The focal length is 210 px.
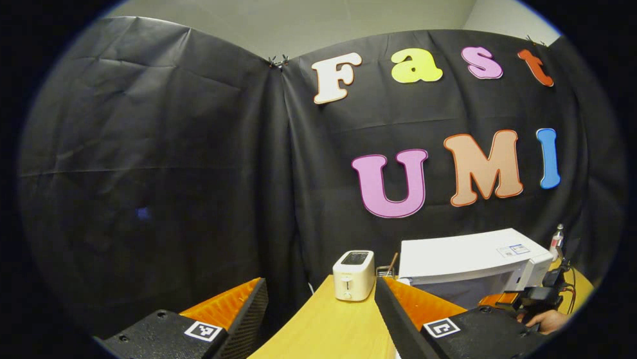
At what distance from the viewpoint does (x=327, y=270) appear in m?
0.91

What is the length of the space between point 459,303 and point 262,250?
752 mm

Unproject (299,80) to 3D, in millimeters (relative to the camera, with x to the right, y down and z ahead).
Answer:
(-106, -643, 1052)

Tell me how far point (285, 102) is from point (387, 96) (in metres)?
0.58

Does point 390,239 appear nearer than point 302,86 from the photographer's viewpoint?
Yes

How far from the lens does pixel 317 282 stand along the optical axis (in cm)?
92.1

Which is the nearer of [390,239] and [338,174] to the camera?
[390,239]

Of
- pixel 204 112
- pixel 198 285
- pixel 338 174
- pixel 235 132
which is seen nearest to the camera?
pixel 198 285

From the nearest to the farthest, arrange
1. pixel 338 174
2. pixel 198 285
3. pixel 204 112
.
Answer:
pixel 198 285 < pixel 204 112 < pixel 338 174

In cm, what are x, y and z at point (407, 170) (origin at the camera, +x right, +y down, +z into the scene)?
(35.4, -4.5, 76.1)

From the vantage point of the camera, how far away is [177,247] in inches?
17.87

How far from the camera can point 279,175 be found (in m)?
0.92

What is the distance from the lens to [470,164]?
63.2cm

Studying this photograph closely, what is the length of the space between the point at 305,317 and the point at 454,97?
1.10 metres

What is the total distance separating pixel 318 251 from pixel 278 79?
1124 millimetres

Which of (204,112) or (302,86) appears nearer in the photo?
(204,112)

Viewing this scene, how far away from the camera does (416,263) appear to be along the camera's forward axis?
0.43 m

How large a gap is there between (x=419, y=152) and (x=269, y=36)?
5.205 ft

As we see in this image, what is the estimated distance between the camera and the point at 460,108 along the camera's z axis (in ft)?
2.12

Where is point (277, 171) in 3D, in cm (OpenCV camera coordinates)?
(-18.6, -4.2, 91.6)

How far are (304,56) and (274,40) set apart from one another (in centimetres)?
56.9

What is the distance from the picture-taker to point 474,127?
24.55 inches

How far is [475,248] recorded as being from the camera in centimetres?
41.2
